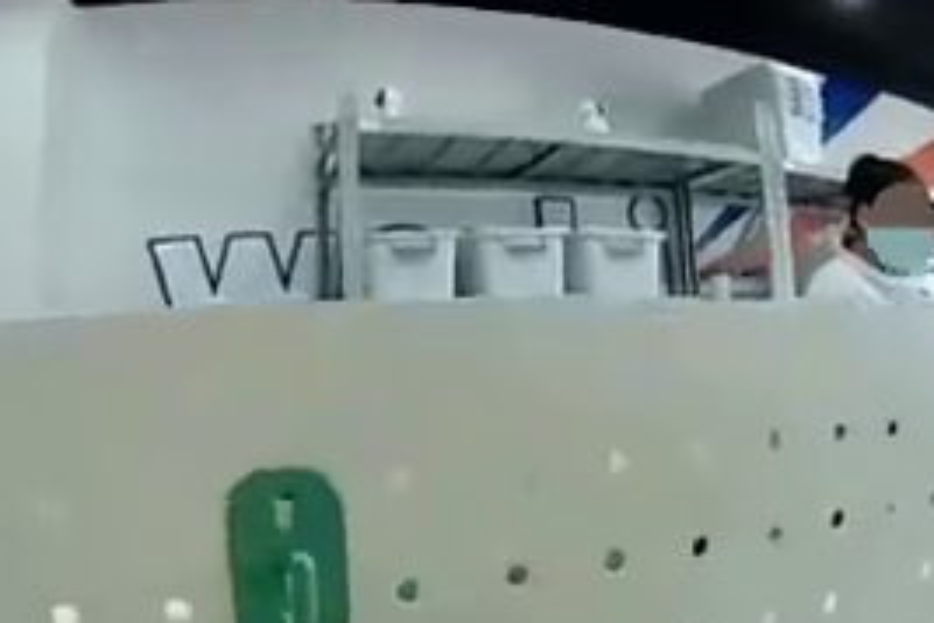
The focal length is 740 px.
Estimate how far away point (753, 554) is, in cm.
18.8
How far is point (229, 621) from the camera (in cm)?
15.3
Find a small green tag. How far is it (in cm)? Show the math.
Location: (285, 512)
Edge pixels: (229, 568), (348, 568)
Span in the image = 348 − 229 = 119 px
Real span ≈ 2.6 cm
Distance from the camera = focal length × real span / span in the image = 740 × 2.6 / 119 = 16.2 cm
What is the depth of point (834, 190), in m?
2.632
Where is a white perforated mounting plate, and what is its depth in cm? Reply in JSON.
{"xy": [858, 530], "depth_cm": 19.9}
